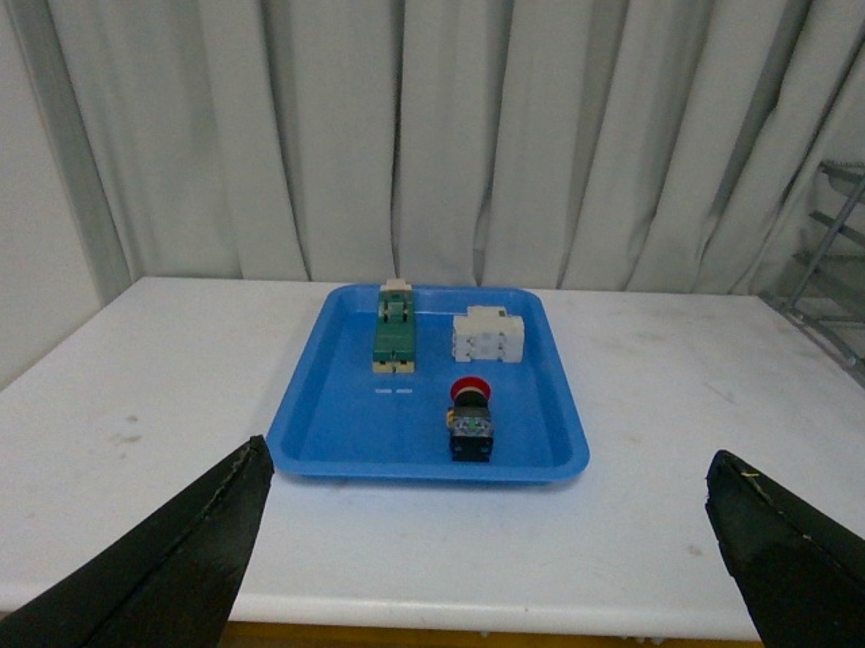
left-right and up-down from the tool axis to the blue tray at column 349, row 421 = left 9 cm, then down 26 cm
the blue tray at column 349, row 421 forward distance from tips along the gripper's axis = 32 cm
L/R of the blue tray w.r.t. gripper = left
